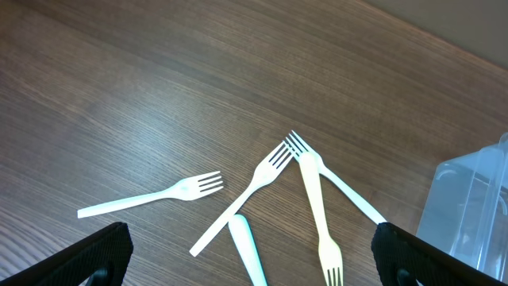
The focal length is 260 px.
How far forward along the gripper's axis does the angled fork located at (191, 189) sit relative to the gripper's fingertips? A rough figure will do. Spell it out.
eighteen centimetres
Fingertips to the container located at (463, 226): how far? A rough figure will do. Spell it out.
twenty-eight centimetres
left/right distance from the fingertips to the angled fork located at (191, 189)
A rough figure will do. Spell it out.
left: seven centimetres
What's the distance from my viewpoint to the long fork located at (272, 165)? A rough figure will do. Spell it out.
thirty-three centimetres
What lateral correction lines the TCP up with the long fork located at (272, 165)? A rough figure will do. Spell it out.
right: two centimetres
